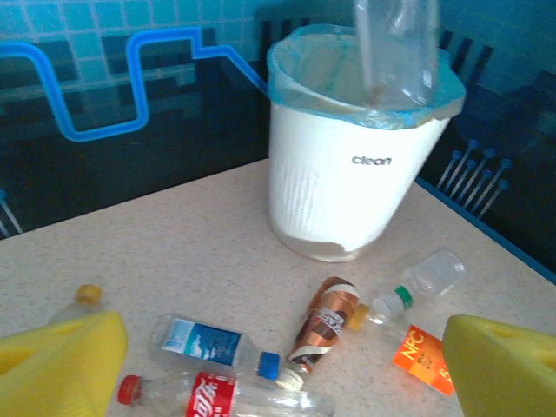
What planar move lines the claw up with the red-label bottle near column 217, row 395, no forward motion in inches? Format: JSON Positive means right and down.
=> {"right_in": -2.7, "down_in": 10.7}
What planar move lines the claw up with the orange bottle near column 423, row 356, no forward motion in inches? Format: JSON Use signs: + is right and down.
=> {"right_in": 7.1, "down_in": 11.4}
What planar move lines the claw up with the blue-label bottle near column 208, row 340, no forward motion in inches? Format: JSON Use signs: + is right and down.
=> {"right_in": -3.5, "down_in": 10.2}
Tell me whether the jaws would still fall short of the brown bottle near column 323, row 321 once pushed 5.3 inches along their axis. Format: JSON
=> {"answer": true}
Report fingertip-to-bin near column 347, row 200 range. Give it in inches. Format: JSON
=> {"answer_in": 15.5}
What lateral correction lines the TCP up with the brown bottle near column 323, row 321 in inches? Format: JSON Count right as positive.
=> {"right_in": 2.1}
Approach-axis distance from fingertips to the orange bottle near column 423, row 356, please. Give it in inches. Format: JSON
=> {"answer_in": 9.0}
